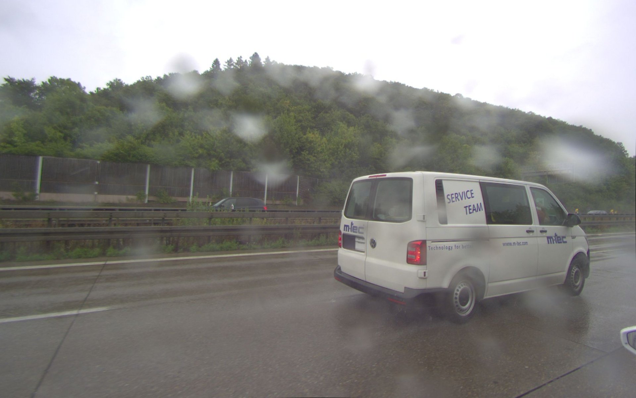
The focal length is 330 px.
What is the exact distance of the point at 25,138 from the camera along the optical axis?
29.4m

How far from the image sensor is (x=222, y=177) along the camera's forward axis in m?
34.9

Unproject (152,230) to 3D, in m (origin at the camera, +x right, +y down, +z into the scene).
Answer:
(-4.74, 0.79, 9.21)

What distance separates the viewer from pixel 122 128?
3561cm

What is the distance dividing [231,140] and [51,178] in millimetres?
16223

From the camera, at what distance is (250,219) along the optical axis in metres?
11.7

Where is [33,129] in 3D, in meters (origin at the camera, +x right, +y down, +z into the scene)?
(-26.42, -6.37, 30.02)

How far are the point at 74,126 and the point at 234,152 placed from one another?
15.7m

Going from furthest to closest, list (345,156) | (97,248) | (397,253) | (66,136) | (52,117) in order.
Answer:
(345,156), (52,117), (66,136), (97,248), (397,253)

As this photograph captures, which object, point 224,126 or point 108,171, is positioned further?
point 224,126

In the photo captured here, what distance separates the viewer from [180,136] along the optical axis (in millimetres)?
33841

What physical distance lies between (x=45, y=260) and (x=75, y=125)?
33.7 meters

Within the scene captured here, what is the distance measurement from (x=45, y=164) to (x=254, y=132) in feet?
61.6

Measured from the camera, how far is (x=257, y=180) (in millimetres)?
36750

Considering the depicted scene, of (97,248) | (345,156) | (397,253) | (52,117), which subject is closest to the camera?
(397,253)

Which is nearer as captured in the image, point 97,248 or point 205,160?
point 97,248

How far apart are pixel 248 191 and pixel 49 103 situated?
23507 mm

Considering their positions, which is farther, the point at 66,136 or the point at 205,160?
the point at 205,160

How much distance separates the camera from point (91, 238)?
9.08 meters

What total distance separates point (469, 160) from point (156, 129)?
49.8 m

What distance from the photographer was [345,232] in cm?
330

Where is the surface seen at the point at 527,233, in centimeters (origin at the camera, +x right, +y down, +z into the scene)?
(309, 46, 487)

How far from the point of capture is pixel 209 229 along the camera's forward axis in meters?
9.98
